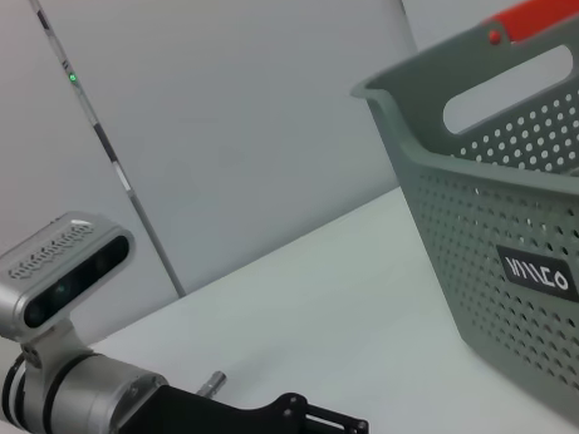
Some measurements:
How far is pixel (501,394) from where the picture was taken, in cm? Its depth is about 46.4 cm.
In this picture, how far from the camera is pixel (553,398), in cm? Its depth is about 41.2 cm.
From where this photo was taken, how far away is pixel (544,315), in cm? Its depth is about 37.6 cm.
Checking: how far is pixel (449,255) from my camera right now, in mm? About 460 mm from the camera.
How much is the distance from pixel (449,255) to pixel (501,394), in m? That's roughly 0.093 m.
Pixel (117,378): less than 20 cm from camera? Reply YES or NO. NO
